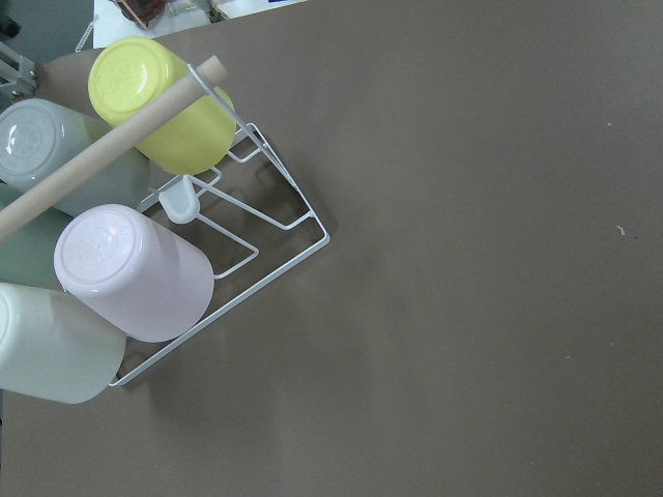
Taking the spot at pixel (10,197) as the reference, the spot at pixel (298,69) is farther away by 12.9 cm.
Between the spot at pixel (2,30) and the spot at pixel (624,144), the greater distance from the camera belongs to the spot at pixel (2,30).
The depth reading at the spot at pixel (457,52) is 41.9 cm.
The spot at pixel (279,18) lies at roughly 46.1 cm from the camera.
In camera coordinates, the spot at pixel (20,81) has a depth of 48.1 cm.
